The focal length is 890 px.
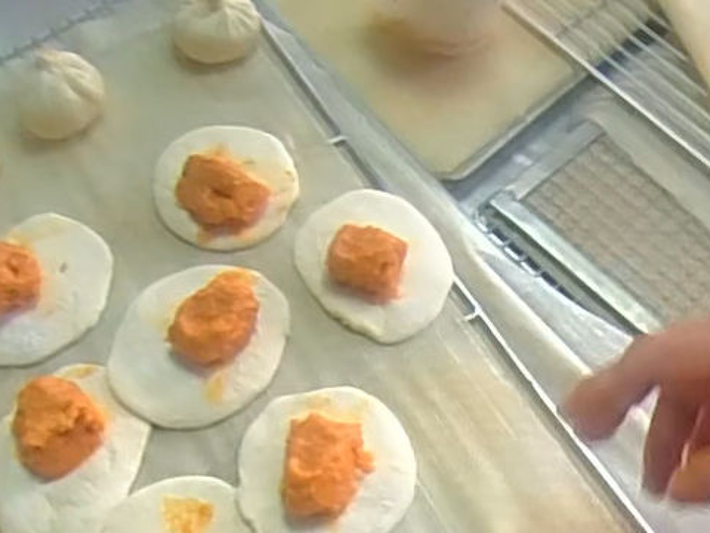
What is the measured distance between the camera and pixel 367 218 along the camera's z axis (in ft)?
1.73

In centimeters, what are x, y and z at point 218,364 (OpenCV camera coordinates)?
(-7.2, 5.2, 47.4)

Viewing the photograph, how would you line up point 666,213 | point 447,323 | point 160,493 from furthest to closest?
point 666,213 > point 447,323 > point 160,493

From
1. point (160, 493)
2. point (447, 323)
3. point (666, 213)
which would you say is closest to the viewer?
point (160, 493)

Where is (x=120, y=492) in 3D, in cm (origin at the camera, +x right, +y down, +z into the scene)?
(-11.8, 11.3, 45.1)

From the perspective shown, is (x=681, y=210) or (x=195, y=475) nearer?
(x=195, y=475)

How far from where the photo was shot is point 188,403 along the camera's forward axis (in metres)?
0.47

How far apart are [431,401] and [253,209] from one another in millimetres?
151

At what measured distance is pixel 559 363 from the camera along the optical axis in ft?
1.64

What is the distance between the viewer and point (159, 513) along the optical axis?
1.470 feet

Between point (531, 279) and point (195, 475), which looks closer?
point (195, 475)

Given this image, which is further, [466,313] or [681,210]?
[681,210]

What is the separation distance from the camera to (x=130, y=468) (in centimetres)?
45.6

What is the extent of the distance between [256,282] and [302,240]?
0.04 meters

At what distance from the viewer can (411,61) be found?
62.9 centimetres

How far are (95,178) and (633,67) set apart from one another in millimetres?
380

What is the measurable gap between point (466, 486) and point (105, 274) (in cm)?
23.2

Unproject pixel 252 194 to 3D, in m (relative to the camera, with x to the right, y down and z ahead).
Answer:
(-0.060, -0.042, 0.519)

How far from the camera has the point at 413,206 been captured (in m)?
0.54

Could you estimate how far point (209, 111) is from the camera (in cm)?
57.7

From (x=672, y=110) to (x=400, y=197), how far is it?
21.0cm

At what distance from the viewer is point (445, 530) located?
1.438 ft

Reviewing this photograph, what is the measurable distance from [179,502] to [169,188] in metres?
0.19
